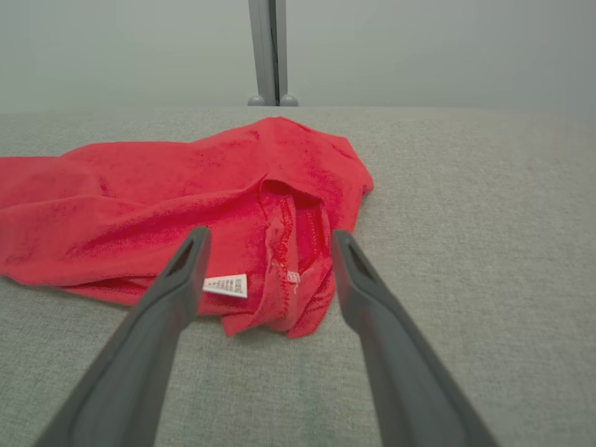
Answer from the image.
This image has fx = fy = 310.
Next: pixel (470,187) or pixel (200,329), which is closer to the camera? -> pixel (200,329)
How far is pixel (295,185) beyond pixel (205,419) as seen from the camera? Round it. -> about 5 centimetres
Tell me the distance from the camera to pixel (220,365). Round it. -> about 16 centimetres
Determine the additional camera distance of pixel (577,22) over pixel (47,300). Round it. -> about 31 centimetres
